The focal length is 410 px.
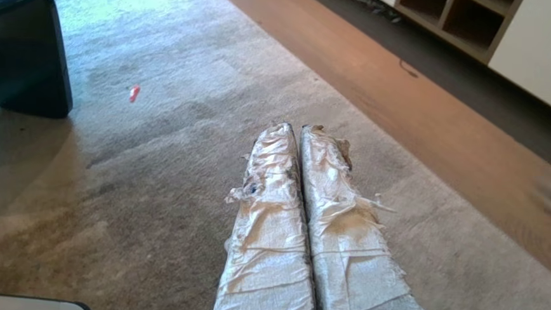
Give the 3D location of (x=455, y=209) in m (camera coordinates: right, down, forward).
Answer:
(0.416, 0.126, 0.954)

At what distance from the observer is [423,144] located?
3.590 feet

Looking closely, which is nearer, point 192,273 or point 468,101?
point 192,273

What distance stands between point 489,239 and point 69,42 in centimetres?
128.4

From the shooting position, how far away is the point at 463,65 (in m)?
1.376

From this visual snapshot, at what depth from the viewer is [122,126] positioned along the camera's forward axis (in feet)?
3.402

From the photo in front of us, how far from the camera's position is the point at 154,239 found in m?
0.825

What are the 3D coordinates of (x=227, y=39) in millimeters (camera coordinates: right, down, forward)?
(-157, -378, 1349)

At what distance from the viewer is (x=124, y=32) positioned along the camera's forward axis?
1326mm

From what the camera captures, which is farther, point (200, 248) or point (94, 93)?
point (94, 93)

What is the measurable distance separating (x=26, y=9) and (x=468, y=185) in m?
1.056

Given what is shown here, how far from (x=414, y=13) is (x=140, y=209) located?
1021 mm

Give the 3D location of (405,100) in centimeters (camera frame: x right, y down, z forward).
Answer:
(38.1, -15.9, 121.7)

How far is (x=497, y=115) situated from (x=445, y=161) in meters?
0.291

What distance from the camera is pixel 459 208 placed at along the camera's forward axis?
0.958 m

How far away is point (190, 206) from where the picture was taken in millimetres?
886

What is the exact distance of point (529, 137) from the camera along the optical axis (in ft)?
3.800

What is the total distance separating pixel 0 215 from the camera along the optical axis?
830 mm

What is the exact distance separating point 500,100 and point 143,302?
114.9 cm

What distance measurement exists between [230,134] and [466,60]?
0.873 meters

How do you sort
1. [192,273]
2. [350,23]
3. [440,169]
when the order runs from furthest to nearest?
1. [350,23]
2. [440,169]
3. [192,273]

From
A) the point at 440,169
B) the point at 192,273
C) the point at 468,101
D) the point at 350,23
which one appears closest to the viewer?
the point at 192,273

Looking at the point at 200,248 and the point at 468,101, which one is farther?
the point at 468,101
